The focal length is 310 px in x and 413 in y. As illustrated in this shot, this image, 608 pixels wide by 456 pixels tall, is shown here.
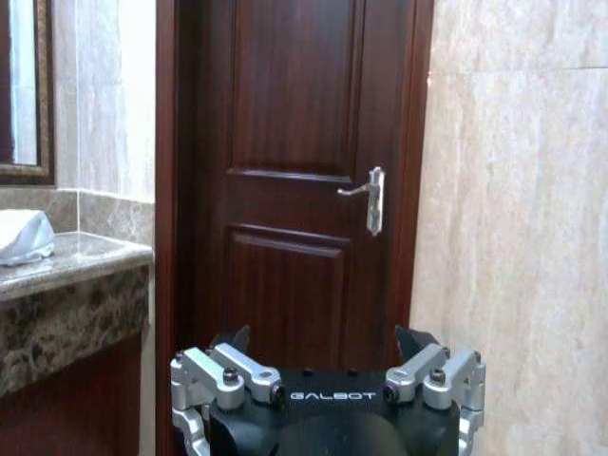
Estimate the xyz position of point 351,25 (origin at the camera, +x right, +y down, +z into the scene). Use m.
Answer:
(0.126, -0.443, 0.892)

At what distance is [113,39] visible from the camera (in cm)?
108.8

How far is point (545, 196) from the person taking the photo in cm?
68.1

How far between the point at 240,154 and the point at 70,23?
2.421 feet

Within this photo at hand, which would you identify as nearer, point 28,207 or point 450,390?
point 450,390

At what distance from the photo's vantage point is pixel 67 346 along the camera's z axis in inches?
32.46

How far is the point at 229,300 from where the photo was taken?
3.592ft

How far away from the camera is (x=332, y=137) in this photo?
93.5 centimetres

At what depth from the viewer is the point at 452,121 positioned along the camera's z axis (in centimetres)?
73.5

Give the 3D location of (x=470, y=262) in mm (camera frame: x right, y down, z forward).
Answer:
(387, 55, 739)

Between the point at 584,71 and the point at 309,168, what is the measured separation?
0.658 metres

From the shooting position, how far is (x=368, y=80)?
88.6 centimetres

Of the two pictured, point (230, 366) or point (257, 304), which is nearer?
point (230, 366)

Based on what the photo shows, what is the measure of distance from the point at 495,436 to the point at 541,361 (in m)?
0.174

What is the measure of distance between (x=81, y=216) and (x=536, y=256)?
56.09 inches

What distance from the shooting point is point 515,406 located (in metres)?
0.727

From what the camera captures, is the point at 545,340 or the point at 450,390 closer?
the point at 450,390

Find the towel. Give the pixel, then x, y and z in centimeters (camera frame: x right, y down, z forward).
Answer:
(23, 238), at (-67.8, 1.3, 74.1)
